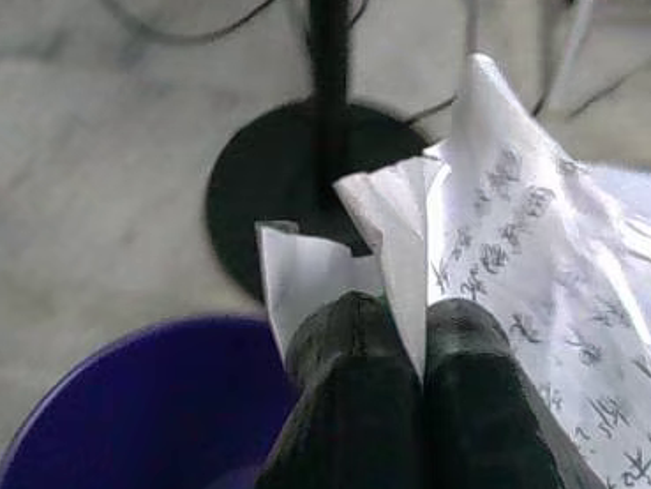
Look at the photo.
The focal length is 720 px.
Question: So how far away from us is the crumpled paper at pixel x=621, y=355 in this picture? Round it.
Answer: Around 11 cm

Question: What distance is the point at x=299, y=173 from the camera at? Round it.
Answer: Around 82 cm

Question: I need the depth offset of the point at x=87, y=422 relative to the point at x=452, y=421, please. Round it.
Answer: Around 40 cm

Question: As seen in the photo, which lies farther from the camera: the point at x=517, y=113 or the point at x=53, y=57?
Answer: The point at x=53, y=57

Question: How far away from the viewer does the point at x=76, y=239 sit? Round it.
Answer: Around 81 cm

